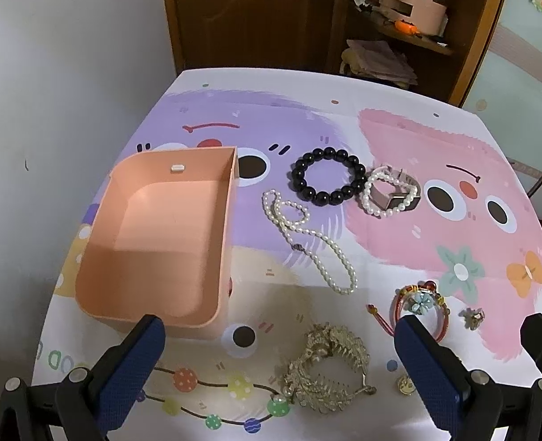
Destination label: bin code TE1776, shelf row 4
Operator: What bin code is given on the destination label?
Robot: The bin code is TE1776.
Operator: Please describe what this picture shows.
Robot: A table with a colorful dotted covering holds an empty pinkish-orange tray and several pieces of beaded jewelry, with dark gripper fingers visible at the lower edges.
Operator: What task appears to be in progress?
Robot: The gripper appears to be about to pick up jewelry from the table, possibly to place it in the tray.
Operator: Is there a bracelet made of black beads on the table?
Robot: Yes, there is.
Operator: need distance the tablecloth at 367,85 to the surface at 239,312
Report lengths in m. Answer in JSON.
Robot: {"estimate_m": 0.469}
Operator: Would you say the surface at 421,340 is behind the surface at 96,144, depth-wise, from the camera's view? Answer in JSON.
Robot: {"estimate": false}
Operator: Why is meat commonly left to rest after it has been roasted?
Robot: Resting allows the juices to redistribute, so the meat stays moist when it is carved.
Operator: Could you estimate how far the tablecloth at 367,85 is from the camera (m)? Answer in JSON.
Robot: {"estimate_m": 0.462}
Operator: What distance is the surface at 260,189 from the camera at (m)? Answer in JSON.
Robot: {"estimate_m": 0.295}
